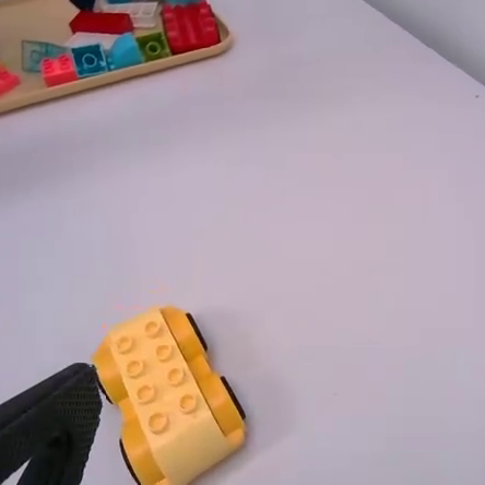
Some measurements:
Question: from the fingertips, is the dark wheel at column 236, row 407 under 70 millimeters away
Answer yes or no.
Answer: No

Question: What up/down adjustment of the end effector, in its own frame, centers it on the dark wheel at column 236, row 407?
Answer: 109 millimeters down

